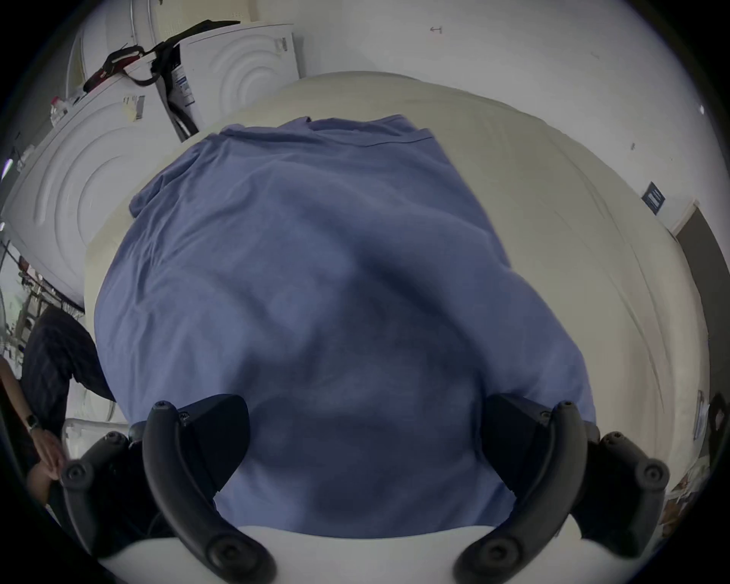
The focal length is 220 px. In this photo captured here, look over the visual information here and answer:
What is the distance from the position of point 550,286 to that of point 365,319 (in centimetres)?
14.9

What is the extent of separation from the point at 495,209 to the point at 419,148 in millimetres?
124

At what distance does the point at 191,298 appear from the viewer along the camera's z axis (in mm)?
175

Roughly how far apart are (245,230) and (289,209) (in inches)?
2.11

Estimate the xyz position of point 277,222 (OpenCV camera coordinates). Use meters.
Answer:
(-0.090, -0.072, 0.202)

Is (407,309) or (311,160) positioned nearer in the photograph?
(407,309)

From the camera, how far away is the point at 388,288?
0.17 m

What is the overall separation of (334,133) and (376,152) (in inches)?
3.51

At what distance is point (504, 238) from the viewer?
14.3 centimetres

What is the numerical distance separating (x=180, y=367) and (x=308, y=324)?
0.460 feet

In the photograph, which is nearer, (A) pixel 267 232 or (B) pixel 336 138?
(A) pixel 267 232

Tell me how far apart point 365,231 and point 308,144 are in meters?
0.19

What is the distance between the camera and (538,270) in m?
0.13

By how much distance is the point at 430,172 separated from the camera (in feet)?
0.60

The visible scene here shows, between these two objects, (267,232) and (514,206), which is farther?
(267,232)

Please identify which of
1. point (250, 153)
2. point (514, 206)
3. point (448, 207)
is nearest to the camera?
point (514, 206)

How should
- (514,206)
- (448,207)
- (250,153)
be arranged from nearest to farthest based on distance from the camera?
(514,206) < (448,207) < (250,153)

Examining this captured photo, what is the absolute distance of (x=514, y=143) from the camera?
0.24 meters

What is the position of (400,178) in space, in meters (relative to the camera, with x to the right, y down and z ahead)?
(0.039, -0.128, 0.217)

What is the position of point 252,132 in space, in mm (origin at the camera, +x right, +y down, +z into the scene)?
(-191, -270, 266)

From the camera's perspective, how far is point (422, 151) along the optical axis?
205 mm

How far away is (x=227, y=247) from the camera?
0.20m

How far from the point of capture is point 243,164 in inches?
9.35
